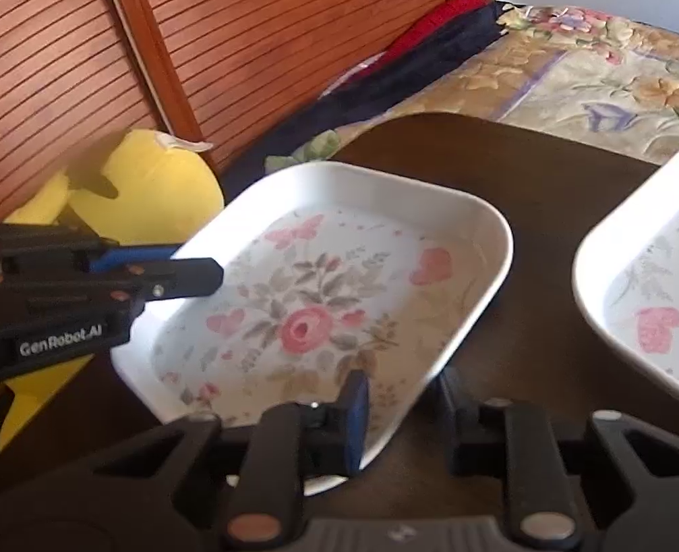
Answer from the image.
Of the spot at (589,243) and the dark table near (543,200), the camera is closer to the spot at (589,243).
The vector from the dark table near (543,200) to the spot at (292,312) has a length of 127 mm.
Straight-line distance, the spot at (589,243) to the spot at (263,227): 133 mm.
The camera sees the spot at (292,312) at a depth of 180 mm.
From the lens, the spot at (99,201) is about 532 mm away.
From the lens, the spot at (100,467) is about 68 mm away.
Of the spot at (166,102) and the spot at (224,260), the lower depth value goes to the spot at (224,260).
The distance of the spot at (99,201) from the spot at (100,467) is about 538 mm.
